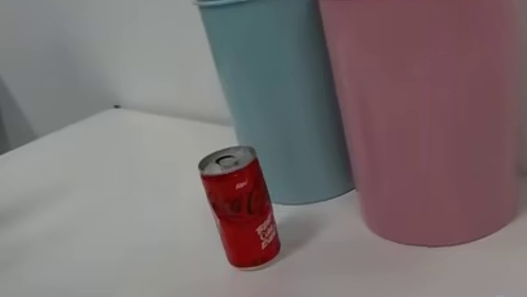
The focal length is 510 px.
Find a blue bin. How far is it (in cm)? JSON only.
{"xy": [276, 94], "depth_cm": 49.8}
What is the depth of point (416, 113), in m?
0.386
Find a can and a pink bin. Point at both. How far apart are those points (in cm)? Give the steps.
Can: at (245, 209), depth ≈ 43.6 cm
Pink bin: at (434, 106), depth ≈ 38.0 cm
Offset across the image ≈ 16.7 cm
Depth offset = 43.6 - 38.0 = 5.6 cm
Straight-line distance = sqrt(offset across the image^2 + depth offset^2) = sqrt(16.7^2 + 5.6^2) = 17.6 cm
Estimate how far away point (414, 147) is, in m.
0.401
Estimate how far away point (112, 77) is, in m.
1.003
